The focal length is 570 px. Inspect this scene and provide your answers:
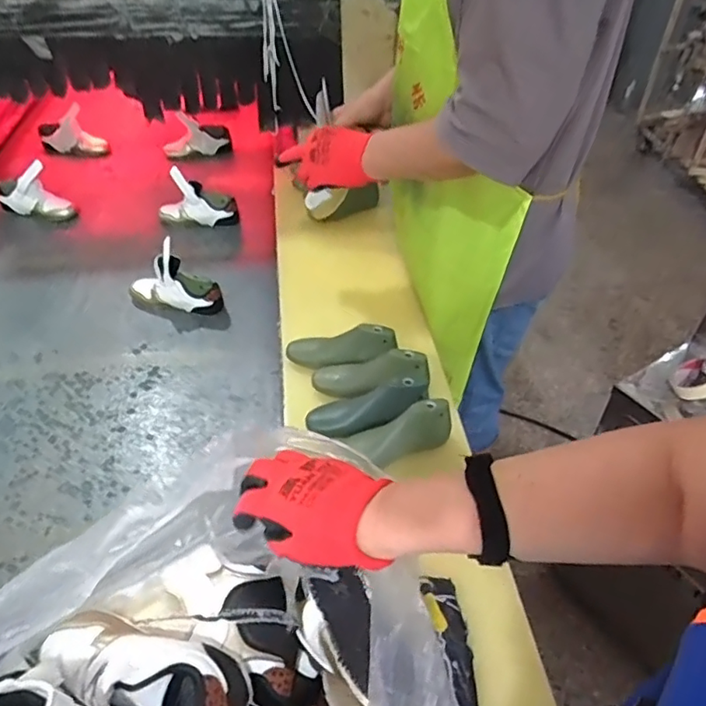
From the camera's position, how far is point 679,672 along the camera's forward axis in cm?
25.7

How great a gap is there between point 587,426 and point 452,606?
1.408m

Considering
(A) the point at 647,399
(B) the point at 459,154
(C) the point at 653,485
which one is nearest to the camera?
(C) the point at 653,485

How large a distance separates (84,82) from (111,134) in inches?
9.46

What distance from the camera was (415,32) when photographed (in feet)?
2.626

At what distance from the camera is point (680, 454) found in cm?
34.2

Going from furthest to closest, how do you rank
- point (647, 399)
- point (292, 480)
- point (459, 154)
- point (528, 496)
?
point (647, 399) → point (459, 154) → point (292, 480) → point (528, 496)

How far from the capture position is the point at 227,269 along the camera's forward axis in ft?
4.124

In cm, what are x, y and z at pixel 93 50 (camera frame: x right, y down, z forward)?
(-63.0, -73.5, 143.7)

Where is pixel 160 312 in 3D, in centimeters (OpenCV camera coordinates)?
(-37.9, -7.8, 114.0)

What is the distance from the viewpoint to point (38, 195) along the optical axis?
4.767 ft

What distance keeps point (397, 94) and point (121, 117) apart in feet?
3.305

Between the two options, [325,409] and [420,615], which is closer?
[420,615]

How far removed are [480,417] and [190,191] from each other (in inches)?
33.96

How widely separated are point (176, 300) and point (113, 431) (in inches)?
12.50

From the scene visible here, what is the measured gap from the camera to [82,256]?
4.329ft

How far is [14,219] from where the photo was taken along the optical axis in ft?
4.718

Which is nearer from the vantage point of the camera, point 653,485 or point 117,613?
point 653,485

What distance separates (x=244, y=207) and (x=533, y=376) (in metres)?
1.140

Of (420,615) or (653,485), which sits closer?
(653,485)

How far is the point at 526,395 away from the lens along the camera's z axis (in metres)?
1.938

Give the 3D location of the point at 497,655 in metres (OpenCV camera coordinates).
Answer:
(0.153, 0.320, 0.585)

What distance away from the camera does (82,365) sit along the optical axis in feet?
3.398
